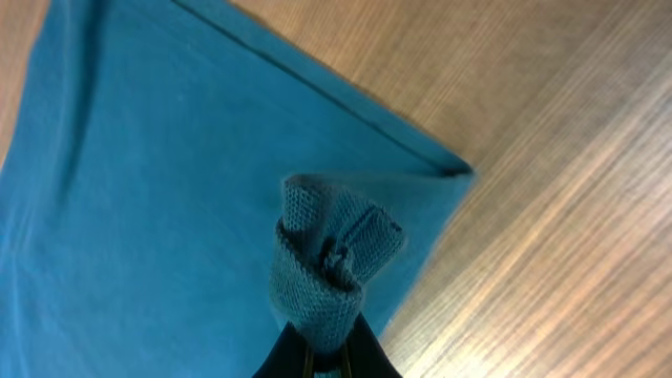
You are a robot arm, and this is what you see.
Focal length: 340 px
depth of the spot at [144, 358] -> 28.2 cm
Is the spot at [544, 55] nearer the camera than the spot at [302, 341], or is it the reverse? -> The spot at [302, 341]
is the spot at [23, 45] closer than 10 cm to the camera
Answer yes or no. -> No
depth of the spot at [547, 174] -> 16.8 cm
